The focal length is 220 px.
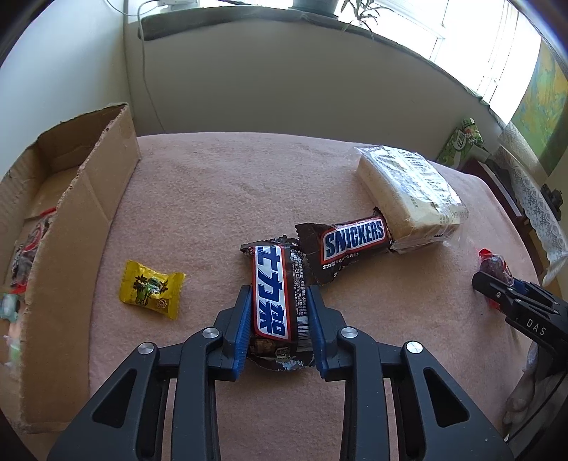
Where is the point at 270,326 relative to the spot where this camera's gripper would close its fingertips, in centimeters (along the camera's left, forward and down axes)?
(0.4, -3.5, 0.7)

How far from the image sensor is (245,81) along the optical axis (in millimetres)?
471

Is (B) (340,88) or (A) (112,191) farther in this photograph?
(B) (340,88)

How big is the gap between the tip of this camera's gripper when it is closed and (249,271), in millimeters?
24

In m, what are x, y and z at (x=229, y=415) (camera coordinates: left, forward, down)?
(0.027, 0.084, 0.094)

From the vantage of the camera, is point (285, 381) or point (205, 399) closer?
point (205, 399)

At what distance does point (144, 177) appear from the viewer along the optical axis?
170 millimetres

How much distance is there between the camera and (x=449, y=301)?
0.461 ft

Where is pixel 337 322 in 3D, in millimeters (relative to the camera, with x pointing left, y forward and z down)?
(-24, 85, 37)

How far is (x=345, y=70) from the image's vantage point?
18.28 inches

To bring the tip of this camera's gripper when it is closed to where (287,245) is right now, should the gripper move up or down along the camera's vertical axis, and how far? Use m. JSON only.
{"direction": "up", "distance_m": 0.029}

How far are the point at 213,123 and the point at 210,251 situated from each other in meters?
0.56

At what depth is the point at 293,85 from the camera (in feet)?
1.63

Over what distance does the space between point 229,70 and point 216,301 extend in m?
0.57

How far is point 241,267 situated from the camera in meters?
0.14

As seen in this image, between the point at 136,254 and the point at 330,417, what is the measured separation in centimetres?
16.1

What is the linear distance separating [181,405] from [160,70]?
66.7cm

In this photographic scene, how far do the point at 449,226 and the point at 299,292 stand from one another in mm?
136

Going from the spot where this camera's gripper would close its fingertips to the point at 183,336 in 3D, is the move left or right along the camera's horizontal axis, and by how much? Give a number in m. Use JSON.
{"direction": "left", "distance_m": 0.055}

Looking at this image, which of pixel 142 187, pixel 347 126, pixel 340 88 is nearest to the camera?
pixel 142 187

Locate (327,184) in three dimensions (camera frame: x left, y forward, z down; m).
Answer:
(-0.044, 0.196, -0.048)

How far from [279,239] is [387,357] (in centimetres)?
9.8

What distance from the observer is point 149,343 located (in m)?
0.07

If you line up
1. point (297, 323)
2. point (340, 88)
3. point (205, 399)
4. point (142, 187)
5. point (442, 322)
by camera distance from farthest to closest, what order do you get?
point (340, 88) > point (142, 187) > point (442, 322) > point (297, 323) > point (205, 399)

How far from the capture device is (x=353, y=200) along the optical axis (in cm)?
19.0

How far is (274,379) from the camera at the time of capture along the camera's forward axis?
3.95 inches

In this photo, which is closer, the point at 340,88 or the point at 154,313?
the point at 154,313
